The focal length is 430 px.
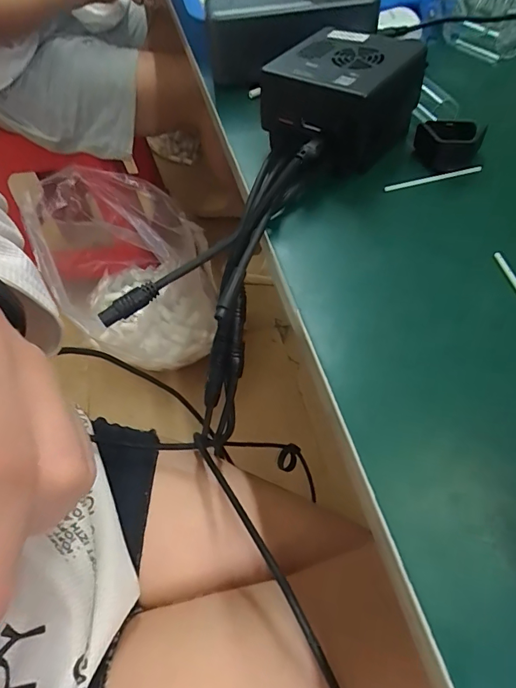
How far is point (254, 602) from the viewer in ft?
0.902

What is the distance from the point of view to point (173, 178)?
157.9 cm

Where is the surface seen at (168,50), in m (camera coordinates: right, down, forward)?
(-0.161, -0.530, 0.767)

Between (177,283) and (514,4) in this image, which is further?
(177,283)

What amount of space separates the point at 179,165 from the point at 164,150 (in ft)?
0.267

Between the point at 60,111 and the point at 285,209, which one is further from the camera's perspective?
the point at 60,111

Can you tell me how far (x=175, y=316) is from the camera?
3.273 ft

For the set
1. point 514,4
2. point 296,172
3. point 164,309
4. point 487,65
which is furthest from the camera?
point 164,309

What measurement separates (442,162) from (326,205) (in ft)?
0.223

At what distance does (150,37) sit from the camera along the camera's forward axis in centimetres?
79.1

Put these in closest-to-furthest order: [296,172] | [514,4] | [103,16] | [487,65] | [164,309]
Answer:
1. [296,172]
2. [487,65]
3. [514,4]
4. [103,16]
5. [164,309]

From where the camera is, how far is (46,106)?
769 millimetres

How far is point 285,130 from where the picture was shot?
0.269 meters

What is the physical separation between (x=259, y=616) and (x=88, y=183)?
820 mm

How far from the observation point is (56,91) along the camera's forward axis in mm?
760

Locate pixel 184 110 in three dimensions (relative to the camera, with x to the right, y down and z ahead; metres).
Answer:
(-0.140, -0.447, 0.812)

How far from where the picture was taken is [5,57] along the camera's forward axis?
0.711m

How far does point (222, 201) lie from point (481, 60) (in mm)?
1158

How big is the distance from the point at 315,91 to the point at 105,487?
0.966 feet

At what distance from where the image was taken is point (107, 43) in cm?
77.4

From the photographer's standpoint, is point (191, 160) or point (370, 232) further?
point (191, 160)

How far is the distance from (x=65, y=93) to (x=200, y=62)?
539 millimetres

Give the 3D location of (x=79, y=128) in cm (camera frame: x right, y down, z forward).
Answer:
(-32.3, -39.2, 77.3)
